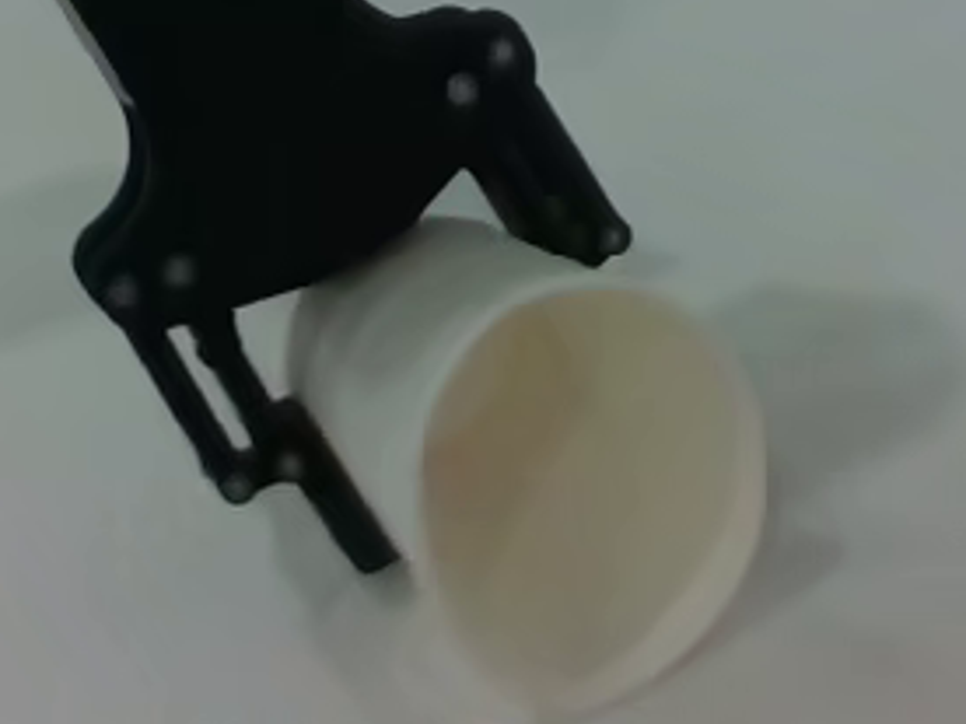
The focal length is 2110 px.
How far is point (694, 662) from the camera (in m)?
0.382
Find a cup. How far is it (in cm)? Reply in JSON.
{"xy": [582, 498], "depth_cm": 38.9}
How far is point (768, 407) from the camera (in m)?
0.432
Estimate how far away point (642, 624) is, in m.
0.385
